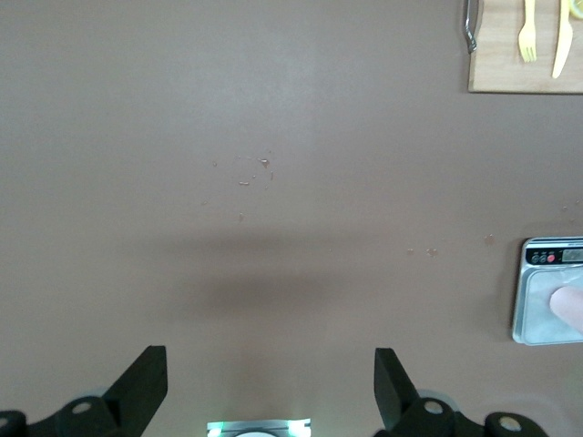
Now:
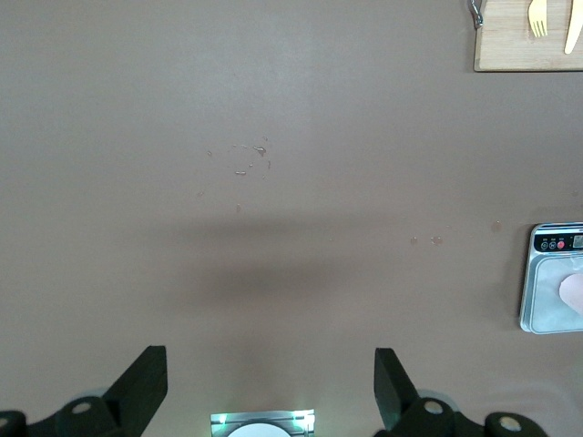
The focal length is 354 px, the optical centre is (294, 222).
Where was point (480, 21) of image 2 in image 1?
[474, 45]
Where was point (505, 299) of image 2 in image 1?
[498, 311]
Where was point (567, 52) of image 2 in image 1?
[555, 76]
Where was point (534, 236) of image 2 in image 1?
[525, 249]
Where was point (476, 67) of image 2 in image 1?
[470, 88]
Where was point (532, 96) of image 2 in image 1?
[523, 116]
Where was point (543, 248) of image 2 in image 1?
[534, 262]
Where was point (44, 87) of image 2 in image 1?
[56, 97]
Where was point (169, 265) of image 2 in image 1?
[172, 272]
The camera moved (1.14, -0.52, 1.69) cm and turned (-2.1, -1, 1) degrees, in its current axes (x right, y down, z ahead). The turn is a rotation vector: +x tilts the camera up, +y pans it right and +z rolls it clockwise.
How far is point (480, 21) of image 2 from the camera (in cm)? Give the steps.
Same point in image 1: (474, 45)
Lens distortion: small
With the camera's turn undone = (474, 45) rotated by (2.1, 1, -1) degrees = (482, 23)
Shift in x = 482 - 480 = 2 px, too small to triangulate
Estimated depth ≈ 51.8 cm
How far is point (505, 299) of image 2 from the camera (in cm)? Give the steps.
Same point in image 1: (498, 311)
Lens distortion: small
With the camera's turn undone = (498, 311) rotated by (2.1, 1, -1) degrees = (506, 295)
Shift in y = 295 - 299 = -4 px, too small to triangulate
Estimated depth ≈ 64.4 cm
